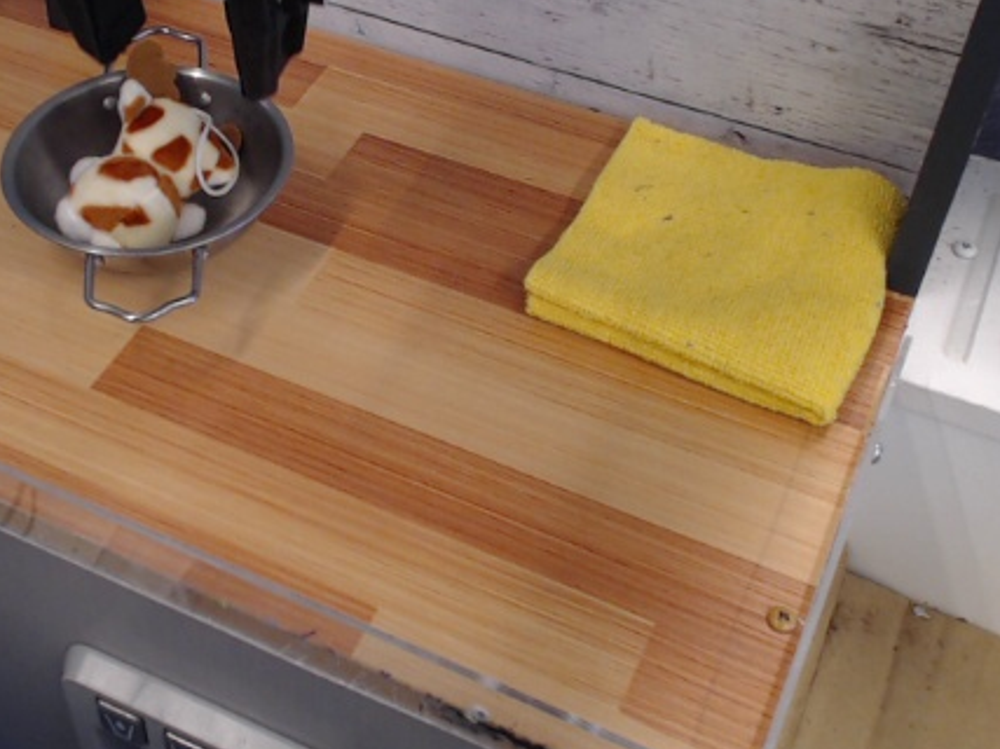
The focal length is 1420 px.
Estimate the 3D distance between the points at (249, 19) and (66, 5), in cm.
6.5
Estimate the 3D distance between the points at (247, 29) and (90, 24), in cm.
5.8
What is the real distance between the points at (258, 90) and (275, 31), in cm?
2.6
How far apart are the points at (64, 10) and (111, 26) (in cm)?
1.8
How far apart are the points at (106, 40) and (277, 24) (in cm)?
7.1
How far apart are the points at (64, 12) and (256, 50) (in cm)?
6.6
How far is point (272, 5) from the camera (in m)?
0.40
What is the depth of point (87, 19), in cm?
43.2
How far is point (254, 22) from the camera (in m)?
0.40
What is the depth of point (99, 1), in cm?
43.5
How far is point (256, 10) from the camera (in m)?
0.40
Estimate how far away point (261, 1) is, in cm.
39.5
